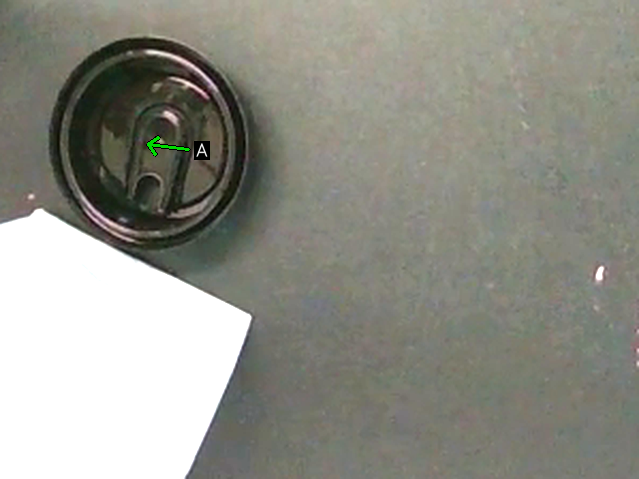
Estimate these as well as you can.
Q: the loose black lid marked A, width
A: around 8.9 cm
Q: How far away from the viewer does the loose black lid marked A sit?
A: around 37.4 cm
